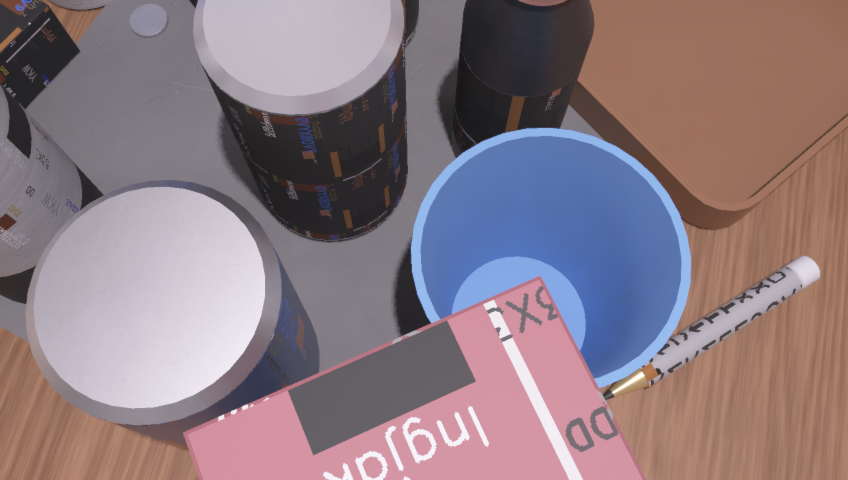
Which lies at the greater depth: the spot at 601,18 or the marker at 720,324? The spot at 601,18
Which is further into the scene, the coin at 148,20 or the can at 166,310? The coin
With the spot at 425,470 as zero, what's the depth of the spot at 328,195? 6.8 inches
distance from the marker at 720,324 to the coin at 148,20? 11.6 inches
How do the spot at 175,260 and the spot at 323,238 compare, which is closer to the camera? The spot at 175,260
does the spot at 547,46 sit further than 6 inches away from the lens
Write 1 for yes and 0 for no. 1
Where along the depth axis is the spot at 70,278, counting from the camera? 9.4 inches
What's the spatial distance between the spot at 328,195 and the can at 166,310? 3.5 inches
